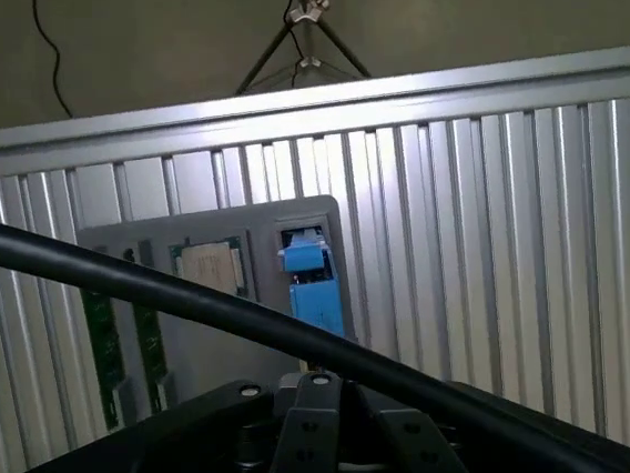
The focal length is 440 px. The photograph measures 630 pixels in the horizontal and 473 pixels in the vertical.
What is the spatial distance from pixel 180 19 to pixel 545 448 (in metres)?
1.290

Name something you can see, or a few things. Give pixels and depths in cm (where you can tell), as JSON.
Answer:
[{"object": "disk", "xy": [313, 281], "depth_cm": 18.3}, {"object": "black cable", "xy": [173, 299]}, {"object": "holder", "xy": [217, 343], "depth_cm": 34.1}]

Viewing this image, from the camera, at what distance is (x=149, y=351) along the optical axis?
0.327m

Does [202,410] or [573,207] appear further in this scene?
[573,207]

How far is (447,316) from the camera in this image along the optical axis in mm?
346

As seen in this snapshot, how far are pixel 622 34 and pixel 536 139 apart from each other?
1.163 m

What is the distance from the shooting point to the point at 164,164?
0.339m

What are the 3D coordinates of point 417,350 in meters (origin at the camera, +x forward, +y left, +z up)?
(0.350, -0.082, -0.091)

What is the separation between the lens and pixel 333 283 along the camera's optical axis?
181 mm

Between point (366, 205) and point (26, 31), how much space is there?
1.267 metres

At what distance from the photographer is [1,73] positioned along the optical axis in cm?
115.5

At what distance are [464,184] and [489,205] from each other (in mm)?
26

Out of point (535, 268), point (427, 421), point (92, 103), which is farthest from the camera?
point (92, 103)

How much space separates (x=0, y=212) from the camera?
0.340 m

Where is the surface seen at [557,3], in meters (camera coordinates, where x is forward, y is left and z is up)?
(1.178, -0.653, 0.627)

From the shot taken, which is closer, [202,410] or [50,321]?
[202,410]

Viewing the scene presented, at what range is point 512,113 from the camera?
0.332 metres

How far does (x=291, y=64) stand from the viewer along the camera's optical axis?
1089 millimetres
